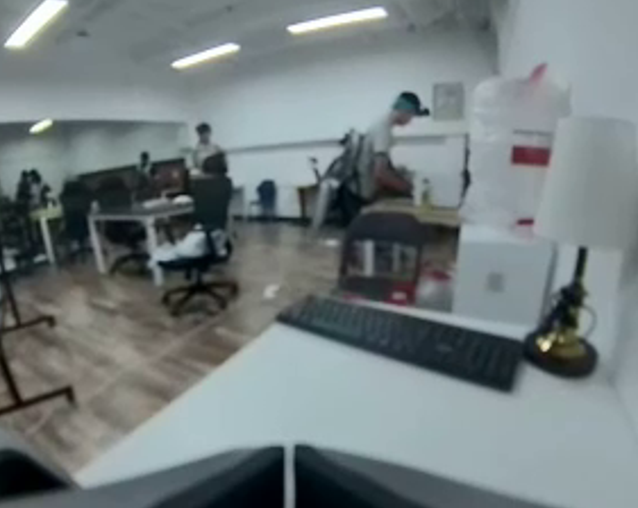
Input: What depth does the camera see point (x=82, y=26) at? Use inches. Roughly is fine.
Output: Roughly 146 in.
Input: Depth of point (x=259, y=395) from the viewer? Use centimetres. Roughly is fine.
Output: Roughly 44 cm.
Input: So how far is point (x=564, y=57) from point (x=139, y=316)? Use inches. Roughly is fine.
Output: Roughly 114 in.
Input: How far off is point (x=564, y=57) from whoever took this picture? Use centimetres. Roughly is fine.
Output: Roughly 85 cm.
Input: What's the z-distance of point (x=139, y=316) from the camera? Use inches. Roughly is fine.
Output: Roughly 96 in.
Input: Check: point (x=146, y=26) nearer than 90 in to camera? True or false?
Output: False.
